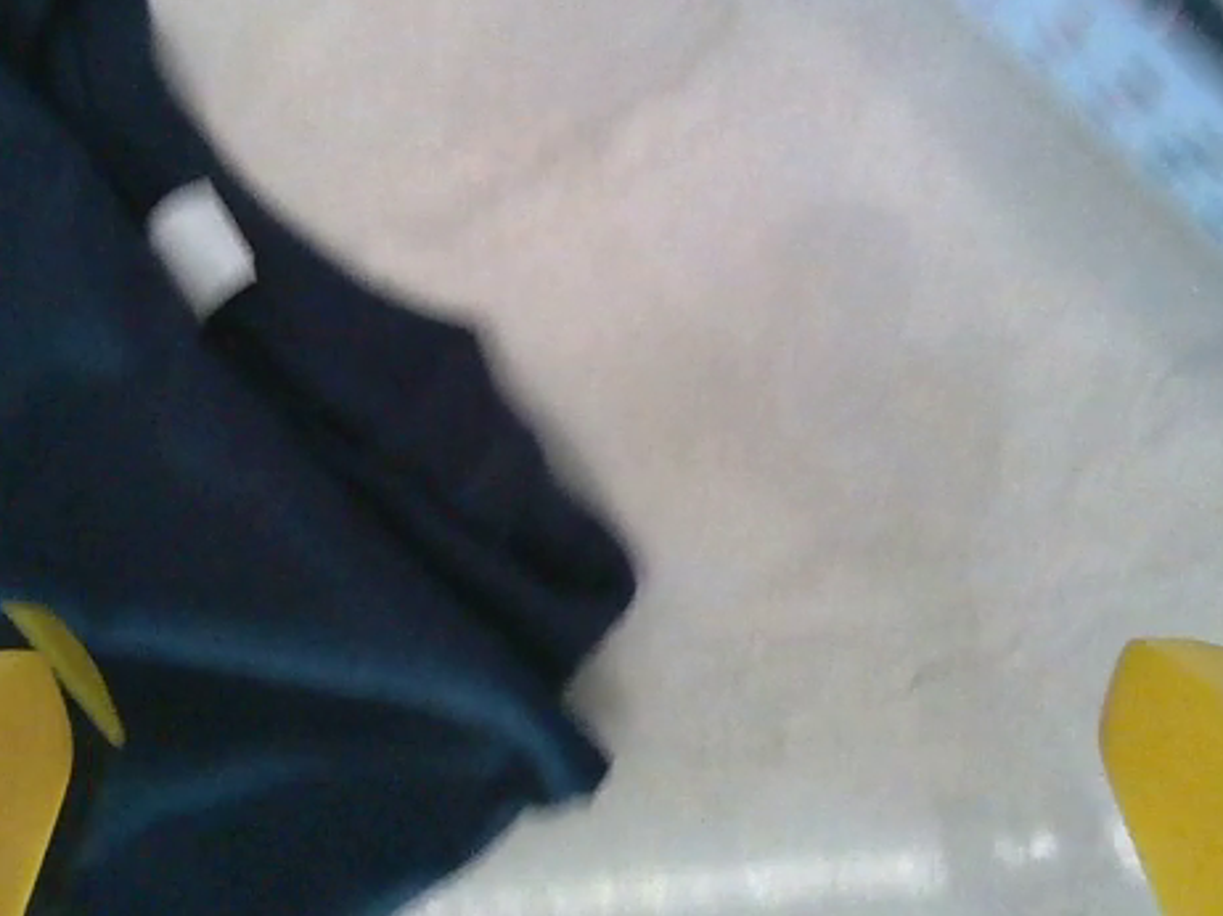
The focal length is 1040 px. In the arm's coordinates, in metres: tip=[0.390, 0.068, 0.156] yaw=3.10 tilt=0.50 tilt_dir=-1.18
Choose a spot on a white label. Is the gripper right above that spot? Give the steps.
White label: pixel (199, 247)
Where the gripper would land: (719, 459)
Offset right in the picture ≈ -0.128 m
Offset up in the picture ≈ 0.051 m
Picture right, in the arm's axes = (cos(yaw), sin(yaw)) = (cos(3.10), sin(3.10)) = (-0.999, 0.042)
Picture up, in the arm's axes = (-sin(yaw), cos(yaw)) = (-0.042, -0.999)
Move = offset right * picture right + offset up * picture up = -0.128 * (-0.999, 0.042) + 0.051 * (-0.042, -0.999) = (0.126, -0.056) m
New position = tip + move = (0.390, 0.068) + (0.126, -0.056) = (0.516, 0.012) m
Distance to move = sqrt(0.126^2 + (-0.056)^2) = 0.138 m
Lined up (within 0.02 m)? 0.138 >= 0.02, so no
